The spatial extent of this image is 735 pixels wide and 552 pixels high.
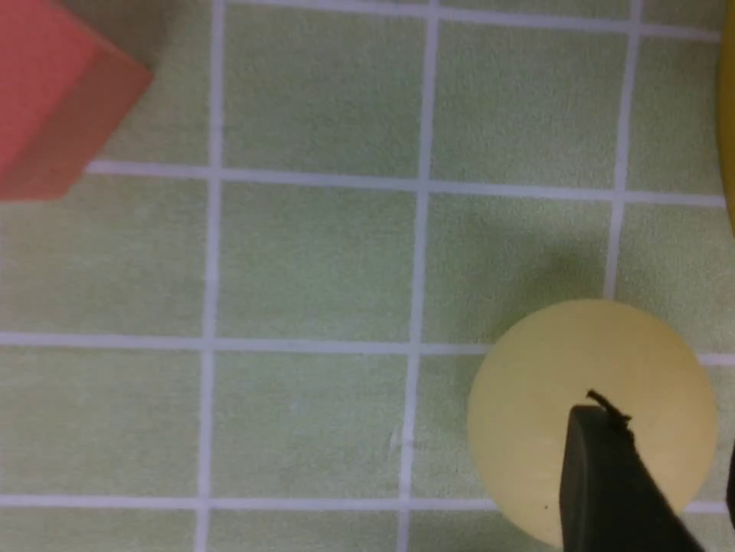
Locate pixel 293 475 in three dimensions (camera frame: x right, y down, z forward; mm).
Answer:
(-18, 48, 166)

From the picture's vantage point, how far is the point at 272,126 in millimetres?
157

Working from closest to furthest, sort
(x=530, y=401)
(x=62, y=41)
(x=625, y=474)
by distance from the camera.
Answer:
(x=625, y=474)
(x=62, y=41)
(x=530, y=401)

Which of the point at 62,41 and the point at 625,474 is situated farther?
the point at 62,41

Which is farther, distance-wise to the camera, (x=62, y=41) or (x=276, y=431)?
(x=276, y=431)

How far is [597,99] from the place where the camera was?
0.526 ft

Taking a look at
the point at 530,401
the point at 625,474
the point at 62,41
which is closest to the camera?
the point at 625,474

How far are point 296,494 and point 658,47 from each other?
13.6 cm

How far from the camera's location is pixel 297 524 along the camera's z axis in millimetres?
167

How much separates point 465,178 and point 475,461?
6.8 cm

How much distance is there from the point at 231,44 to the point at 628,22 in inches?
3.58

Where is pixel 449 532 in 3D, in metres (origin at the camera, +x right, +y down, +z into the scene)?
(0.020, 0.064, 0.170)

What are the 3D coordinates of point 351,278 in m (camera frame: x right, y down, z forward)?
(-0.004, 0.001, 0.162)

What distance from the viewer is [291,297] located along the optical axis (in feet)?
0.529

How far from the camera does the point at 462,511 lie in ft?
0.558

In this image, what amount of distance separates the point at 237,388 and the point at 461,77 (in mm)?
88

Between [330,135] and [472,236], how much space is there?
40 millimetres

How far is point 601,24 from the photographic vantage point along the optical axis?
15.9 centimetres

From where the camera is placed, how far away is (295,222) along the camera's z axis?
0.159 m

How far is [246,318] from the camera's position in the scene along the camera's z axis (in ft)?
0.529

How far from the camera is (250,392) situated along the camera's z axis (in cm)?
16.3

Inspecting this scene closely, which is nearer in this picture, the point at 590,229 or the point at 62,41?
the point at 62,41

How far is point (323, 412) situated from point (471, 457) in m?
0.038
